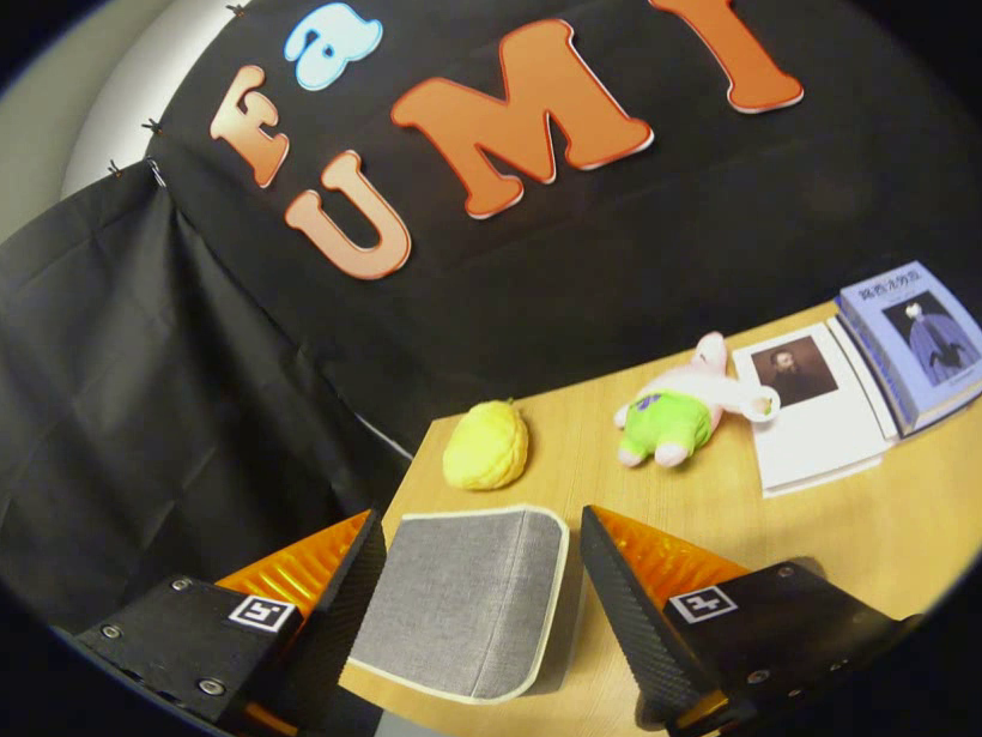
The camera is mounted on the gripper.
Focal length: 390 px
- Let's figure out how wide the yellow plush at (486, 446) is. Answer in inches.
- 5.4 inches
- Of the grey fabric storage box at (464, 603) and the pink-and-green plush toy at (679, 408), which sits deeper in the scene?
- the pink-and-green plush toy
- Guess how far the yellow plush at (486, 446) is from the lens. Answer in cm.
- 61.4 centimetres
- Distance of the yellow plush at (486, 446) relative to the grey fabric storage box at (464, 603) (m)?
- 0.329 metres
